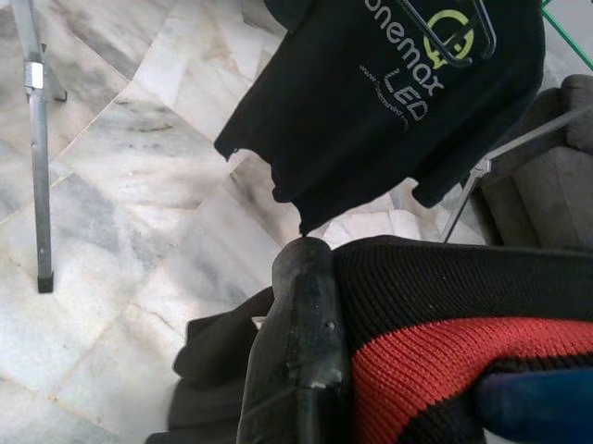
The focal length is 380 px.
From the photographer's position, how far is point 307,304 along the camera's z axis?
0.07 meters

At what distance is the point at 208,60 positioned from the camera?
1.17 metres

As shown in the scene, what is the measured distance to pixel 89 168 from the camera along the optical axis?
843 mm

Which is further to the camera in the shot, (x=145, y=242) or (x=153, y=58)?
(x=153, y=58)

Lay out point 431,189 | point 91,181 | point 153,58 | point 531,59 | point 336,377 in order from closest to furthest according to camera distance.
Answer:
point 336,377 → point 531,59 → point 431,189 → point 91,181 → point 153,58

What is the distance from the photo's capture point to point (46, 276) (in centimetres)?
69.5

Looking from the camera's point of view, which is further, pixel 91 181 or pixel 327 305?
pixel 91 181

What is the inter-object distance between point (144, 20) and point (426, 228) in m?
1.16

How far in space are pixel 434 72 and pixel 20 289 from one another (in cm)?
80.5

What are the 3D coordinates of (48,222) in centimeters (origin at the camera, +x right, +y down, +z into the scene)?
(-44.7, -0.3, 66.5)

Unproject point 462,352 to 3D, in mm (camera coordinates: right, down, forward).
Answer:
(27, 22, 63)

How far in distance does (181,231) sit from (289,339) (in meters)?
0.87

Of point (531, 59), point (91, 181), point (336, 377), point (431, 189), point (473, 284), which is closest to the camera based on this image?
point (336, 377)

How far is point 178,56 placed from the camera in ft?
3.63

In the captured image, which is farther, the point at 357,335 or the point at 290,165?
the point at 290,165

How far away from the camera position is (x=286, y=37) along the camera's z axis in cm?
65.9

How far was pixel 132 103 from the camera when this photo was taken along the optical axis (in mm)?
966

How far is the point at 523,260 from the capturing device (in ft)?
0.30

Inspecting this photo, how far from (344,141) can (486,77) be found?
9.99 inches

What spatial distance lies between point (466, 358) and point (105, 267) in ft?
2.74

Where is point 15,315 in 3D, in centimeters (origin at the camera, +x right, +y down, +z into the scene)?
(-50.8, 16.4, 67.0)

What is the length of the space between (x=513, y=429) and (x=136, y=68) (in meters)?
1.16

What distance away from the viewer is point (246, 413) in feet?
0.22
